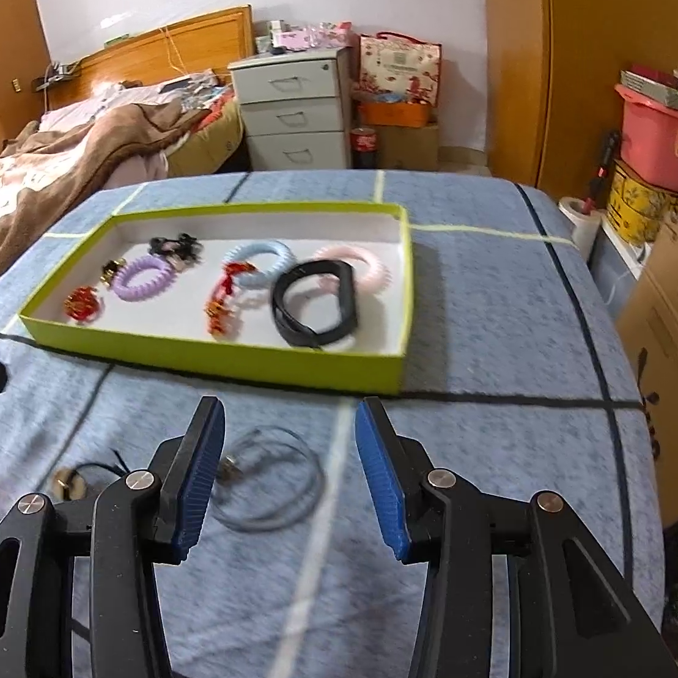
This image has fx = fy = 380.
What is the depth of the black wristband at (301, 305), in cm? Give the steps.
Actual size: about 5.1 cm
Opposite edges: (272, 308), (355, 300)
Size in the image = sqrt((355 - 272)^2 + (308 - 300)^2) = 83 px
Depth = focal length * actual size / size in the image = 380 * 5.1 / 83 = 23.3 cm
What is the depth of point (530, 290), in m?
0.23
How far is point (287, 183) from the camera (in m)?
0.39
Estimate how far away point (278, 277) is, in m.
0.24
